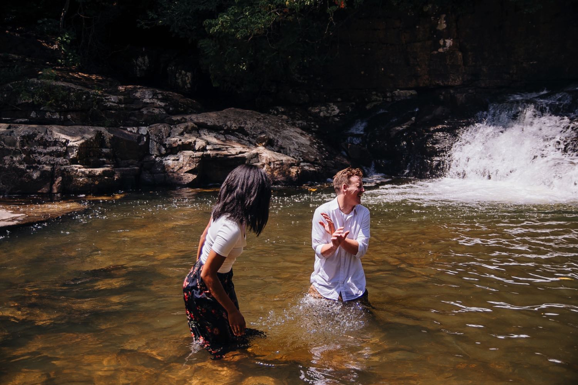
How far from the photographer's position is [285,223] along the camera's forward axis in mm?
8125

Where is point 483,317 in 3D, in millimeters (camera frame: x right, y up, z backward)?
(1717, -1105, -3990)

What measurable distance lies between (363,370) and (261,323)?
1.14m

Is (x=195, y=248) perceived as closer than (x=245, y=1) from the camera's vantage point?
Yes

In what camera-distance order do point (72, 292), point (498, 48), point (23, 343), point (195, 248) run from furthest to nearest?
point (498, 48) > point (195, 248) > point (72, 292) > point (23, 343)

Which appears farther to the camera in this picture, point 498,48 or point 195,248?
point 498,48

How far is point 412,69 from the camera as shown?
1644cm

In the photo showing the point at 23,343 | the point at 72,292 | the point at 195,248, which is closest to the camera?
the point at 23,343

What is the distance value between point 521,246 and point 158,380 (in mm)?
5137

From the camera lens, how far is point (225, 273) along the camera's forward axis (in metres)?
3.00

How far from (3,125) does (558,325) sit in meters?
12.2

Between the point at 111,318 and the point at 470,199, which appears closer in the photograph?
the point at 111,318

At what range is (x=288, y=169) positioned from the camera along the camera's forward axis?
40.5ft

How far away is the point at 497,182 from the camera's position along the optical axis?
12.4 metres

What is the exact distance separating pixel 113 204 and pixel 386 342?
7.71m

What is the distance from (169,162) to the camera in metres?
12.0

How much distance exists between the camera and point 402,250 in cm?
632

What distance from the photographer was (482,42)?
15.8 metres

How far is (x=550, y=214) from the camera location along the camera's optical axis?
8039 millimetres

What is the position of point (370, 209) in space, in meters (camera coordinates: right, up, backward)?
(1.65, -0.34, -9.16)

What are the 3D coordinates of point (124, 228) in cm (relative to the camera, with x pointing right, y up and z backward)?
(-278, -61, -767)

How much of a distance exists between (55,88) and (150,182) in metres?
4.02

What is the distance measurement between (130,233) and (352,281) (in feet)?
15.5
